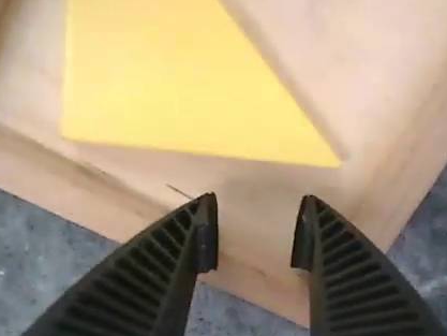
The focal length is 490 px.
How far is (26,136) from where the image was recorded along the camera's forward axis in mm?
126

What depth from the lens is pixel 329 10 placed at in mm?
119

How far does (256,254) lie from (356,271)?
45mm

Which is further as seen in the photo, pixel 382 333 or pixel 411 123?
pixel 411 123

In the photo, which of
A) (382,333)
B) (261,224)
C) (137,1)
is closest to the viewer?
(382,333)

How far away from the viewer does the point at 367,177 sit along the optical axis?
133 millimetres

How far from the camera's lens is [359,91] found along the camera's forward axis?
4.96 inches

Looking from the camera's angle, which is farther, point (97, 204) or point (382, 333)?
point (97, 204)

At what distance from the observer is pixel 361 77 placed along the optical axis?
12.5cm

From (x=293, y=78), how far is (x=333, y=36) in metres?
0.015

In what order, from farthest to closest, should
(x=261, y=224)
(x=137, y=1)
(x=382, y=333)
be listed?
(x=261, y=224) > (x=137, y=1) > (x=382, y=333)

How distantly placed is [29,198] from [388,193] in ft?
0.309

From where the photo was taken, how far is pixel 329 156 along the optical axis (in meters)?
0.127

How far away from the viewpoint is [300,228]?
0.371 feet

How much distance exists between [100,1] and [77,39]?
0.035 feet

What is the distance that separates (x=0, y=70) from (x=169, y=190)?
0.052 m

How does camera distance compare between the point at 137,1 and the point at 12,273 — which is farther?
the point at 12,273

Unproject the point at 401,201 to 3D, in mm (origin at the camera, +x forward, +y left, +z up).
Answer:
(132, -48, -9)

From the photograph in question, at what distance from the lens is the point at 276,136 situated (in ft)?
0.413

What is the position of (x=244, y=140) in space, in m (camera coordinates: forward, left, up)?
(0.126, -0.005, 0.007)

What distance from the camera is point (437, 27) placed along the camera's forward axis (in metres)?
0.121

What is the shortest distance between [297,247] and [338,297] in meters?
0.023

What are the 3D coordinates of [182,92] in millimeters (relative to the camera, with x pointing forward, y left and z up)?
(122, 10, 19)
